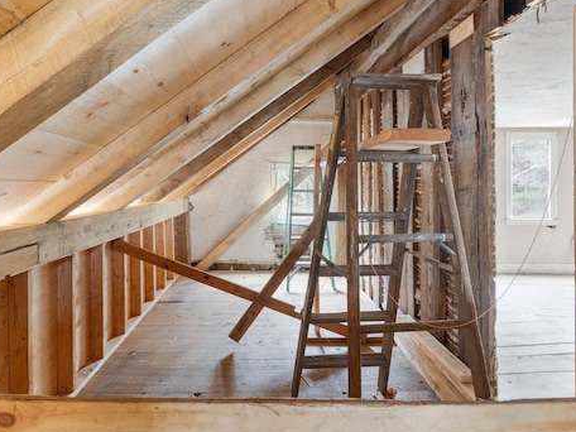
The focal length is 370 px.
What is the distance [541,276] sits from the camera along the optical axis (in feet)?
17.4

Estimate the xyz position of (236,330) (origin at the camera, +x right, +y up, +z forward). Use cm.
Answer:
(-35, -76, 250)

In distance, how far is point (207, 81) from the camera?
4.61ft

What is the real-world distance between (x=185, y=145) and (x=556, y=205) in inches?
210

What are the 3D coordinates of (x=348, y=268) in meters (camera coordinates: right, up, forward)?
(0.25, -0.22, 1.62)

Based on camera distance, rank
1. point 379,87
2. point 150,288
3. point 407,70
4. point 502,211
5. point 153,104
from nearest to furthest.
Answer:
point 153,104, point 379,87, point 407,70, point 150,288, point 502,211

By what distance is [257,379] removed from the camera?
2.35 meters

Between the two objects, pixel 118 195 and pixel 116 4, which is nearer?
pixel 116 4

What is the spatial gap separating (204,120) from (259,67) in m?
0.74

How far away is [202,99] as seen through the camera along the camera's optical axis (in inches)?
55.6

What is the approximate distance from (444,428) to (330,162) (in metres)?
1.40

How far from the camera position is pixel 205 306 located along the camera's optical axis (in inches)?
148

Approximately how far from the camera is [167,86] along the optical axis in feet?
4.21

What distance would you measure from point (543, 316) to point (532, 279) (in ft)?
6.10

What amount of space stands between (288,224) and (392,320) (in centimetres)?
254

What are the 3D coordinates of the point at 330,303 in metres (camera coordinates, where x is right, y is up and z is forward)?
(0.42, -0.89, 3.88)

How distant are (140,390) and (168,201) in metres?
2.23

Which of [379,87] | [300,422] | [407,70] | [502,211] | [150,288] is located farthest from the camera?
[502,211]

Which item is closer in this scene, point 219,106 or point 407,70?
point 219,106

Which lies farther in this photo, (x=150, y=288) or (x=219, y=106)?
(x=150, y=288)

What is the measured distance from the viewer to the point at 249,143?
440 centimetres

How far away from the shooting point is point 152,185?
253 centimetres

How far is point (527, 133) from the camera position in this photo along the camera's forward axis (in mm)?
5382
